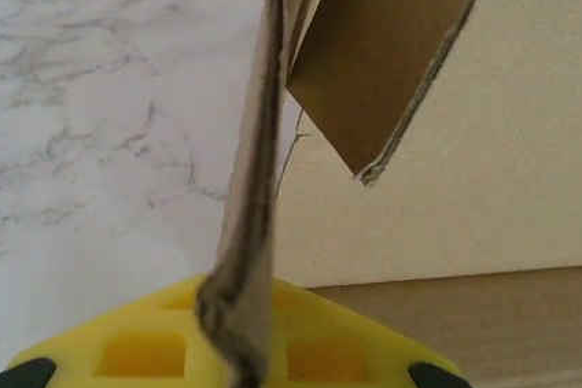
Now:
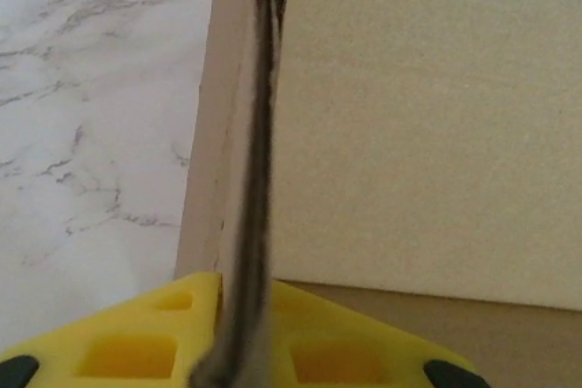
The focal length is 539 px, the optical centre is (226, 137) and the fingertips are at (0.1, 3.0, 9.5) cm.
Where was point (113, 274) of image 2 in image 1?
[195, 246]
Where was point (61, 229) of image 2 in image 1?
[143, 202]
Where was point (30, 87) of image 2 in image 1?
[101, 59]
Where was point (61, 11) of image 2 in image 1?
out of view
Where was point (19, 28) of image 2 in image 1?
out of view
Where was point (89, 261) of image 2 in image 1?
[172, 232]
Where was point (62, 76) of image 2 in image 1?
[130, 49]
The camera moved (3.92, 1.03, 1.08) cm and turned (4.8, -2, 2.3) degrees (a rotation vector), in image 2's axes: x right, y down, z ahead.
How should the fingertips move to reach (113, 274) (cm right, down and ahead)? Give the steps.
Match in image 1: (195, 246)
Lens distortion: small
Without the rotation = (195, 246) rotated by (-4.8, 2, -2.3) degrees = (219, 295)
Parallax in x = 219 - 113 = 106 px
Pixels from centre = 219 - 226 = -7 px
Depth = (focal length * move right - pixels from centre * move ahead) / parallax = (539 * 3.92 - (-7) * 1.08) / 106 = (2112.88 - (-7.56)) / 106 = 2120.44 / 106 = 20.0 cm
Right of the camera = (x - centre x) * depth / focal length = (113 - 226) * 20.0 / 539 = -4.2 cm
Down from the camera = (y - centre y) * depth / focal length = (274 - 137) * 20.0 / 539 = 5.1 cm
Offset = (right, down, depth) - fingertips = (-4.2, 5.1, 20.0) - (0.1, 3.0, 9.5) = (-4.3, 2.1, 10.5) cm
Would the fingertips close on that exact spot? no
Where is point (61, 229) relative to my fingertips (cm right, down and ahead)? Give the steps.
Match in image 1: (143, 202)
Lens distortion: small
Without the rotation = (143, 202) rotated by (-4.8, 2, -2.3) degrees = (165, 251)
Parallax in x = 165 - 61 = 104 px
Pixels from centre = 165 - 226 = -61 px
Depth = (focal length * move right - pixels from centre * move ahead) / parallax = (539 * 3.92 - (-61) * 1.08) / 104 = (2112.88 - (-65.88)) / 104 = 2178.76 / 104 = 20.9 cm
Right of the camera = (x - centre x) * depth / focal length = (61 - 226) * 20.9 / 539 = -6.4 cm
Down from the camera = (y - centre y) * depth / focal length = (229 - 137) * 20.9 / 539 = 3.6 cm
Offset = (right, down, depth) - fingertips = (-6.4, 3.6, 20.9) - (0.1, 3.0, 9.5) = (-6.5, 0.6, 11.4) cm
Would the fingertips close on that exact spot? no
